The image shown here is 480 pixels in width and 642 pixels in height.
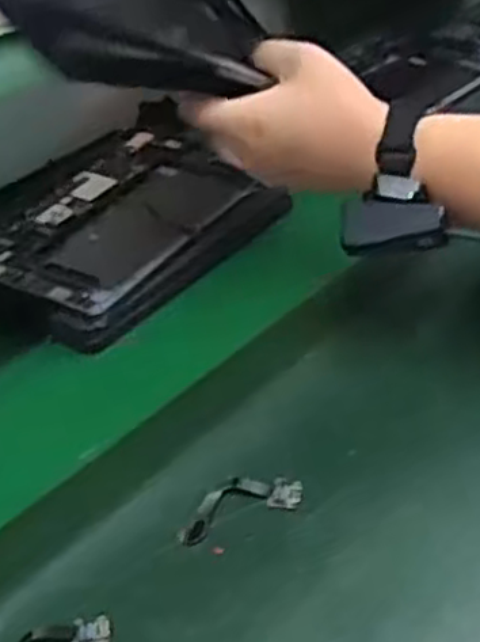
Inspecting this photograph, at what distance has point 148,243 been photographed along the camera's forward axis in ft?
2.40

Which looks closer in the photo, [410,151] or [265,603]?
[265,603]

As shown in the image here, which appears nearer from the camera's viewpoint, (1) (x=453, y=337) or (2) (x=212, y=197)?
(1) (x=453, y=337)

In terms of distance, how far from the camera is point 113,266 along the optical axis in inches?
28.13

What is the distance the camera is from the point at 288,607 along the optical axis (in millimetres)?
488

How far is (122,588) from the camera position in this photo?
498mm

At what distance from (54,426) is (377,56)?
54.9cm

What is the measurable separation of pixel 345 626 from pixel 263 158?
1.072ft

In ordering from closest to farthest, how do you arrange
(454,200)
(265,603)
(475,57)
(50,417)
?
(265,603)
(454,200)
(50,417)
(475,57)

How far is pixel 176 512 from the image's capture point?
0.53 metres

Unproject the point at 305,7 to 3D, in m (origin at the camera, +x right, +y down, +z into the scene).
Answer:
(0.101, -0.457, 1.379)

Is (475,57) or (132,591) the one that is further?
(475,57)

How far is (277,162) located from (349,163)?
0.05 m

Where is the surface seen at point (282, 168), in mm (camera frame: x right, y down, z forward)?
(31, -103, 630)

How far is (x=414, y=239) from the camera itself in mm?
594

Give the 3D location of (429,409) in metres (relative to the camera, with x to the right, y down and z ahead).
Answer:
(0.126, 0.058, 0.578)

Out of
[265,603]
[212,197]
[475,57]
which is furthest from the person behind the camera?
[475,57]

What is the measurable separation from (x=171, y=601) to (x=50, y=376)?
23.0 cm

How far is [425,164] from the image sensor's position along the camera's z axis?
23.70 inches

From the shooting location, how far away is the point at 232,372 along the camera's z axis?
2.074ft

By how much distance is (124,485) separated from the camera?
1.789 feet

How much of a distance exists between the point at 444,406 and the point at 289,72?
0.25m

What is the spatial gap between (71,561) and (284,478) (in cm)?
13.6
